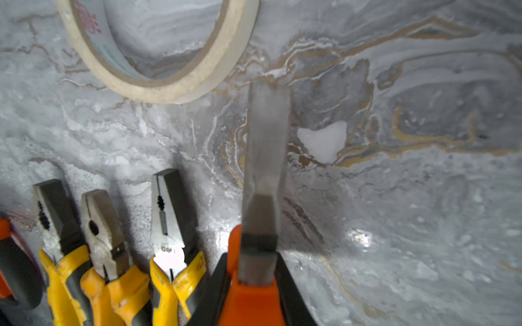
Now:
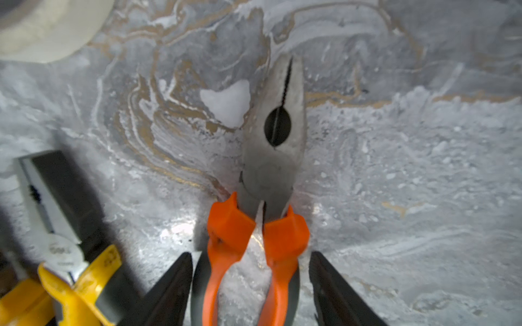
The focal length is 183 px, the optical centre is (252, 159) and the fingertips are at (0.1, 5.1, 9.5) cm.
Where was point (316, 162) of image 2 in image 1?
[413, 205]
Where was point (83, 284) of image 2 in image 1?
[181, 282]
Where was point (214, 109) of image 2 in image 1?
[309, 145]
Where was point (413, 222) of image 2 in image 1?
out of view
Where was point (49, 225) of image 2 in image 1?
[165, 228]
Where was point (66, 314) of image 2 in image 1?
[161, 304]
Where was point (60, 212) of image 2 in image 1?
[175, 219]
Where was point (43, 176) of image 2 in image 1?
[169, 190]
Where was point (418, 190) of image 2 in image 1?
out of view
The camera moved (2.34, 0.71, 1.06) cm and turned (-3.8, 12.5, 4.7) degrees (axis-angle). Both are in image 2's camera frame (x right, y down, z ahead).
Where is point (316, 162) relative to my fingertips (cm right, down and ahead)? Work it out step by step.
Same point in image 1: (413, 205)
Lens distortion: small
Corrected for the turn = (413, 205) rotated by (3.8, -12.5, -4.7) degrees = (354, 177)
Parallax in x = 354 - 316 = 38 px
Pixels from centre = 354 - 252 = 102 px
Depth = (focal length * move right - pixels from centre * move ahead) / parallax = (183 * 2.34 - 102 * 1.06) / 38 = (428.22 - 108.12) / 38 = 320.1 / 38 = 8.4 cm
Right of the camera = (x - centre x) * depth / focal length = (316 - 252) * 8.4 / 183 = 2.9 cm
Down from the camera = (y - centre y) * depth / focal length = (162 - 159) * 8.4 / 183 = 0.1 cm
From the fingertips = (right, down, depth) - fingertips = (2.9, 0.1, 8.4) - (0.1, 5.1, 9.5) = (2.8, -5.0, -1.1) cm
Between the fingers? no
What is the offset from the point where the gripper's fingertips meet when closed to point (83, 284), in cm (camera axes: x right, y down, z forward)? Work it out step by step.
Same point in image 1: (181, 282)
Lens distortion: small
Corrected for the turn = (181, 282) rotated by (3.8, -12.5, -4.7) degrees = (146, 285)
Parallax in x = 146 - 83 = 63 px
Pixels from centre = 146 - 252 = -106 px
Depth = (focal length * move right - pixels from centre * move ahead) / parallax = (183 * 2.34 - (-106) * 1.06) / 63 = (428.22 - (-112.36)) / 63 = 540.58 / 63 = 8.6 cm
Right of the camera ≈ -7.9 cm
Down from the camera ≈ 5.5 cm
From the fingertips = (right, down, depth) - fingertips = (-7.9, 5.5, 8.6) - (0.1, 5.1, 9.5) = (-8.0, 0.4, -0.9) cm
Between the fingers? no
